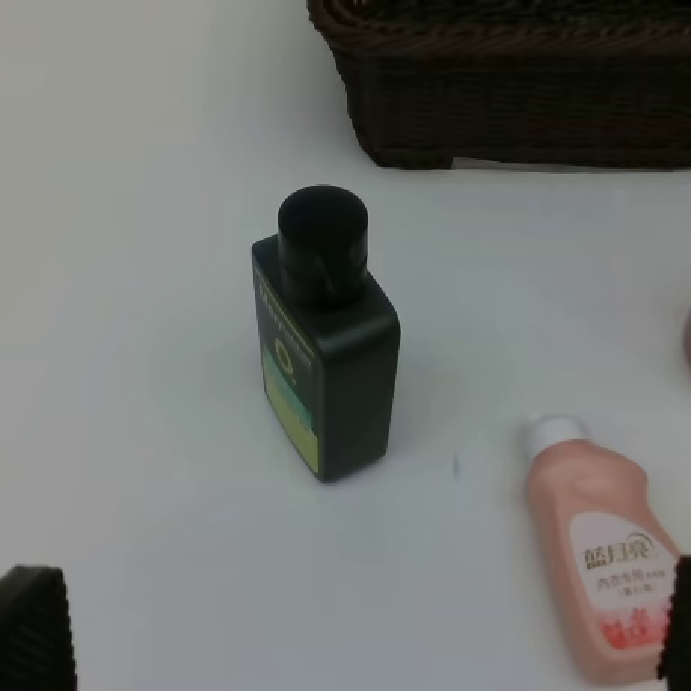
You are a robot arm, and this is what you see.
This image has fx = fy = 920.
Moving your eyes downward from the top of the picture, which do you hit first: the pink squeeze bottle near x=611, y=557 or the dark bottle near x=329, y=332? the dark bottle
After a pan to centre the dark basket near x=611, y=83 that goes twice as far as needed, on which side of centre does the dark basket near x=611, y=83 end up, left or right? left
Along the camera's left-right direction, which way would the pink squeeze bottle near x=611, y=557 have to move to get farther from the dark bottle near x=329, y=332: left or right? right
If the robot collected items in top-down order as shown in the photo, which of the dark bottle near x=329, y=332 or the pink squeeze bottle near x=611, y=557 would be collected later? the pink squeeze bottle
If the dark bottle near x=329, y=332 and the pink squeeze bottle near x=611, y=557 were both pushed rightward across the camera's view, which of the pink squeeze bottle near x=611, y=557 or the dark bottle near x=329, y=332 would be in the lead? the pink squeeze bottle
